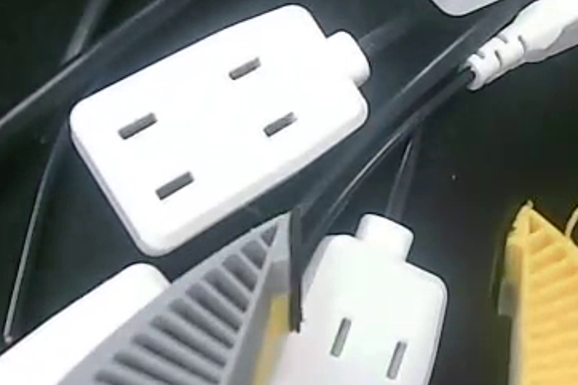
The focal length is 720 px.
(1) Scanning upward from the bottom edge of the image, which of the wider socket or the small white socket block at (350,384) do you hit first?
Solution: The small white socket block
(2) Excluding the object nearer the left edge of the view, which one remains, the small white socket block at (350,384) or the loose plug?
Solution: The loose plug
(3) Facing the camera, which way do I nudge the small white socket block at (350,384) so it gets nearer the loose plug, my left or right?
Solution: Left
